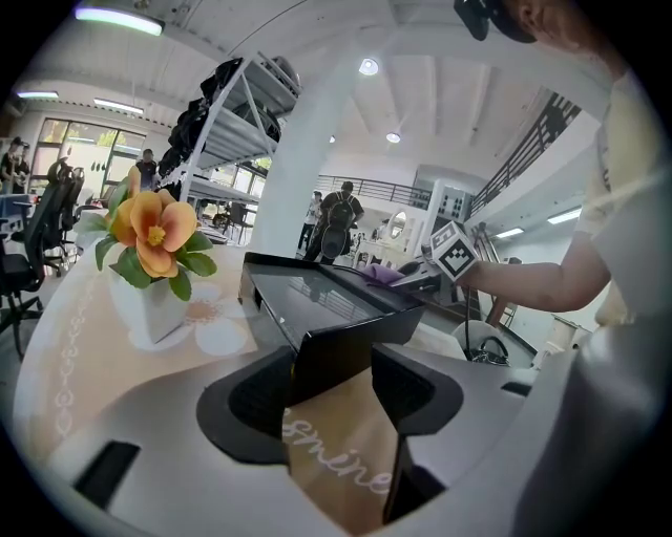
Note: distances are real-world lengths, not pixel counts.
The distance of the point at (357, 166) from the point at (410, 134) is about 1.8 meters.
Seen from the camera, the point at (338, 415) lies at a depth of 0.1 meters.
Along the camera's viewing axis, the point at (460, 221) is 3.7 meters out.
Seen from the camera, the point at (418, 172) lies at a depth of 3.8 meters.
